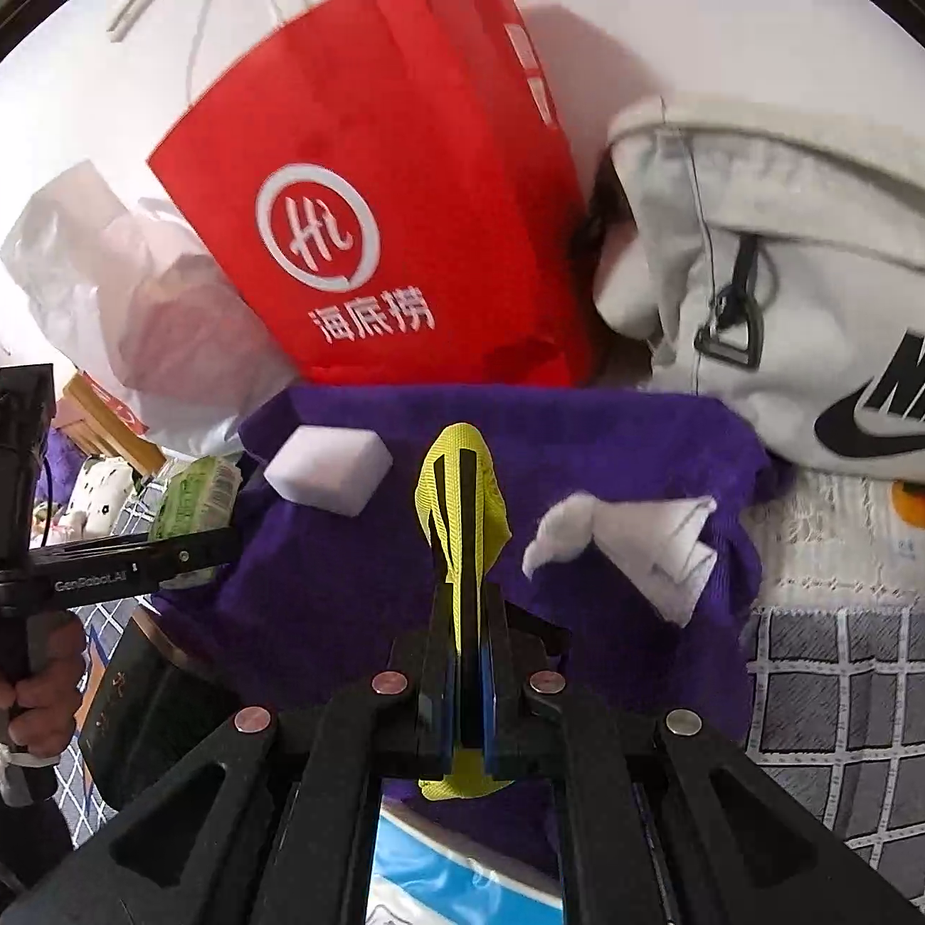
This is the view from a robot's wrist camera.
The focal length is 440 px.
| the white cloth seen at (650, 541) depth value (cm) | 16.4 |
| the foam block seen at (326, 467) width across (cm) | 5.4 |
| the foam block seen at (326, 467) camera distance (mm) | 264 |
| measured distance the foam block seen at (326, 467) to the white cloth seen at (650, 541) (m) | 0.193 |
